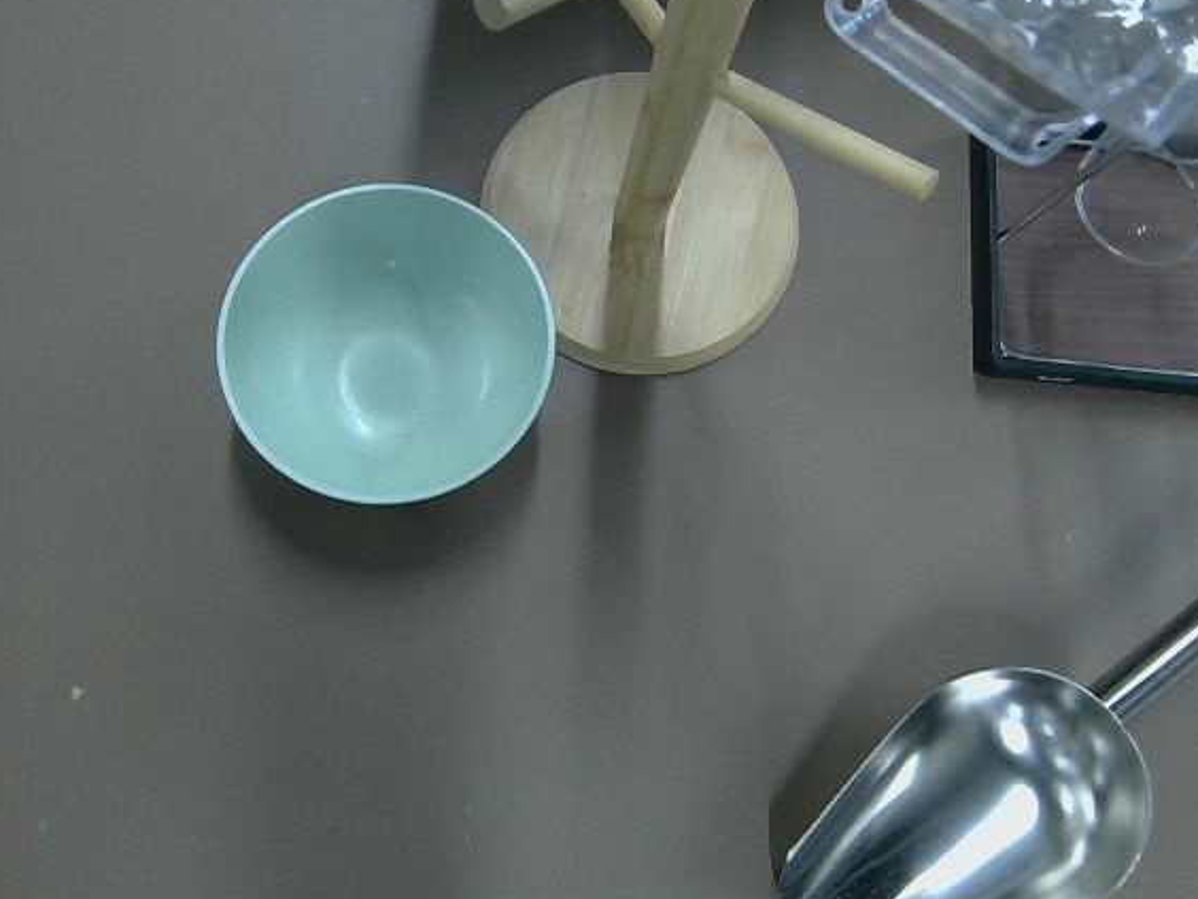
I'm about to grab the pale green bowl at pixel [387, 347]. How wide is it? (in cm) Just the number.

13

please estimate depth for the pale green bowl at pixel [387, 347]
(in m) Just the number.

0.44

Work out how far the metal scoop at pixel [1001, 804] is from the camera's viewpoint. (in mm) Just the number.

397

